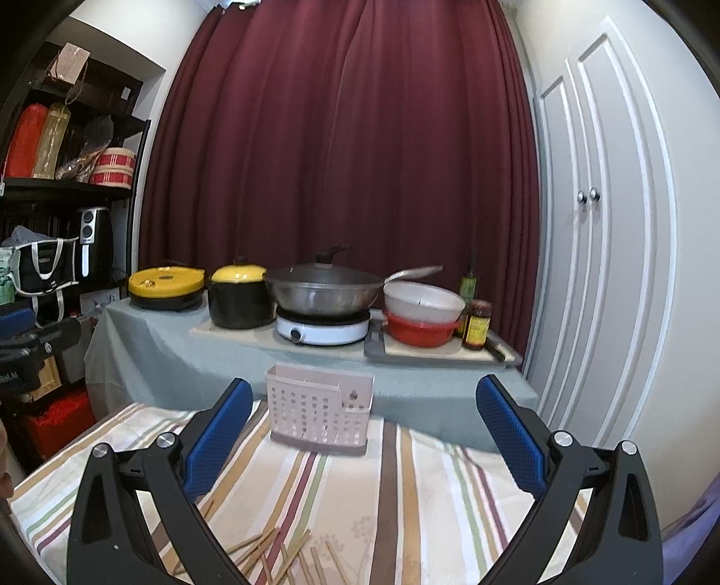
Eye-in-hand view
### So how far away from us is point column 195, row 474 in this picture? Roughly is fine. Reply in plain English.
60 mm, roughly.

### How much distance separates the camera from point column 306, row 275? Roughly is fine. Reply in plain English.
About 664 mm from the camera.

### Quick sanity check: point column 377, row 343 more than 1000 mm out from the camera?
No

### What is the direct line distance between point column 195, row 474 and point column 470, row 264? Roughly is fine. Reply in plain English.
About 801 mm, straight-line.

### Work out how far point column 375, row 83 is from the camera's viewpoint. Roughly is fine. Reply in plain English.
The camera is 842 mm from point column 375, row 83.

### How far from the camera would you say point column 422, row 294 is? Roughly is fine. Reply in plain English.
It's roughly 834 mm from the lens.

